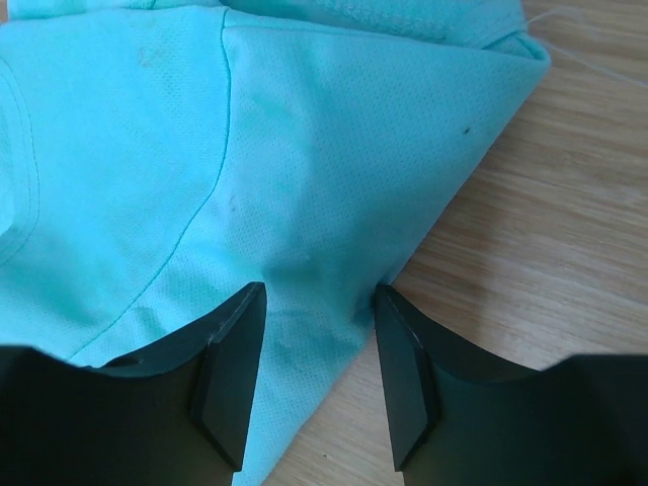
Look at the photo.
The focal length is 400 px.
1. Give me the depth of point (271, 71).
Maybe 13.6 centimeters.
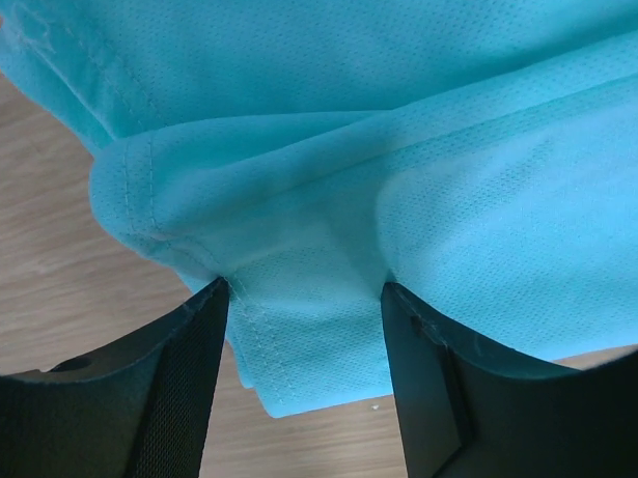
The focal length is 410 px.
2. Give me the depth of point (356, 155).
Maybe 11.8 centimeters.
